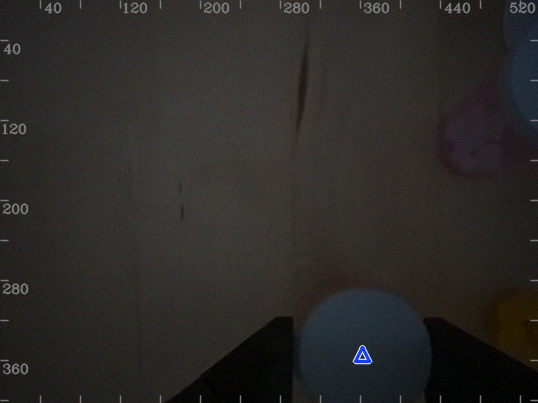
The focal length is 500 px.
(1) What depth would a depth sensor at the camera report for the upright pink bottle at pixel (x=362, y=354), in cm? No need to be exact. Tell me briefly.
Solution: 10 centimetres or so.
